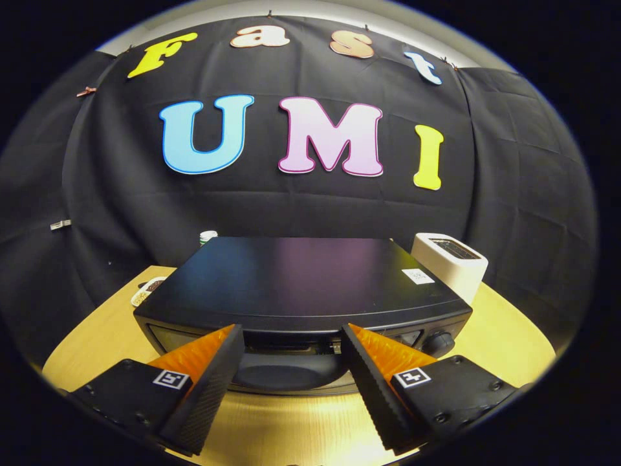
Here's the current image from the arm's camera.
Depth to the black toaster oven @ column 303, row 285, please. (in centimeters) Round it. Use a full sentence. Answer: From where the picture was taken, the black toaster oven @ column 303, row 285 is about 20 centimeters away.
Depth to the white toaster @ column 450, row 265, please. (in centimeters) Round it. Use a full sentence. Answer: From where the picture was taken, the white toaster @ column 450, row 265 is about 36 centimeters away.
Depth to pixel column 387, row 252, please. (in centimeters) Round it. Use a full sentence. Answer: From where the picture was taken, pixel column 387, row 252 is about 29 centimeters away.
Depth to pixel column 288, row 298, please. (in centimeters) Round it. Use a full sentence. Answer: From where the picture was taken, pixel column 288, row 298 is about 17 centimeters away.
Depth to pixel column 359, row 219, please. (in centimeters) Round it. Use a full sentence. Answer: From where the picture was taken, pixel column 359, row 219 is about 73 centimeters away.
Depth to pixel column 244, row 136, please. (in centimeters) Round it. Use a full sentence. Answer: From where the picture was taken, pixel column 244, row 136 is about 58 centimeters away.
